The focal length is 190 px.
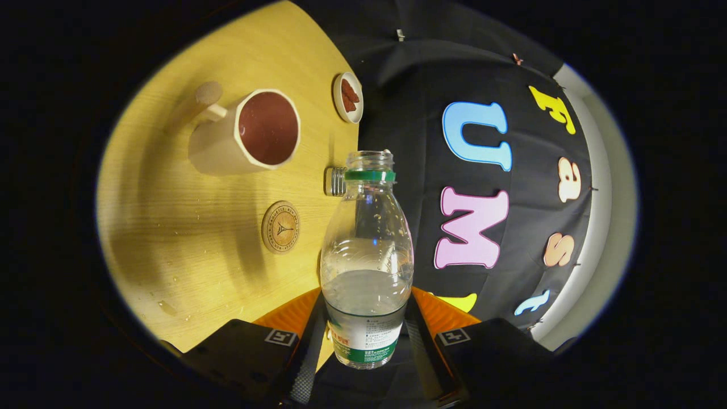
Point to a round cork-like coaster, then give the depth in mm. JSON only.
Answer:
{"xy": [280, 226], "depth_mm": 269}

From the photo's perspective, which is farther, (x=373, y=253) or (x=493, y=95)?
(x=493, y=95)

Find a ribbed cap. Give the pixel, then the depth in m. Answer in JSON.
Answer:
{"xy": [337, 181], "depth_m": 0.412}

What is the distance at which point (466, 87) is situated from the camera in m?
0.56

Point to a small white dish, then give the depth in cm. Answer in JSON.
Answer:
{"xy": [347, 97], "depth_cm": 50.6}

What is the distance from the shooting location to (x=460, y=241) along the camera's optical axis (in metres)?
0.66

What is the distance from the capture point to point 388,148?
678 mm

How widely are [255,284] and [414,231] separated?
59.0 centimetres

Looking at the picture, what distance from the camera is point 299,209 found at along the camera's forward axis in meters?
0.32

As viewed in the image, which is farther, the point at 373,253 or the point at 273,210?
the point at 273,210

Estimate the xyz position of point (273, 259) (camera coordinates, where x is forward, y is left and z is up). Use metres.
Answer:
(0.249, 0.146, -0.083)

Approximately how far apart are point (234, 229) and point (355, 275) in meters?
0.19

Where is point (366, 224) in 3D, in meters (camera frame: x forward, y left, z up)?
(0.102, 0.001, -0.008)

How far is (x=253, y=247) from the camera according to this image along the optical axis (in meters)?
0.22

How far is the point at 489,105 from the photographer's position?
0.55 meters

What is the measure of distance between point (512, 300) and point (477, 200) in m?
0.67

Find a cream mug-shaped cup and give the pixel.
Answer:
(250,133)

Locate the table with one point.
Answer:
[187,255]

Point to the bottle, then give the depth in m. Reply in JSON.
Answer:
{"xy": [367, 267], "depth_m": 0.099}

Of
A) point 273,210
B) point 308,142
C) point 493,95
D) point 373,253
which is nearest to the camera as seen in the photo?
point 373,253

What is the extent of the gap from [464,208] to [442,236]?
0.492 ft

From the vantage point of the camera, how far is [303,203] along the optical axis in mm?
334

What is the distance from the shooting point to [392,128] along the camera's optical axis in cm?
66.6
